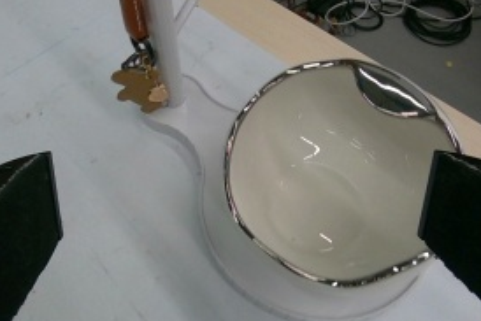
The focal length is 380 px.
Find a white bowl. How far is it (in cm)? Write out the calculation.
Pixel: (339, 132)
Opposite edges: (298, 317), (365, 63)
Apparent size = √((365 − 298)² + (317 − 63)²) = 263 px
Physical size ≈ 15.9 cm
Distance from the camera = focal length × physical size ÷ apparent size = 380 × 15.9 ÷ 263 = 23.0 cm
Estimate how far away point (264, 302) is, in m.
0.24
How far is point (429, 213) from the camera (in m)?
0.09
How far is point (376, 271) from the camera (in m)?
0.19
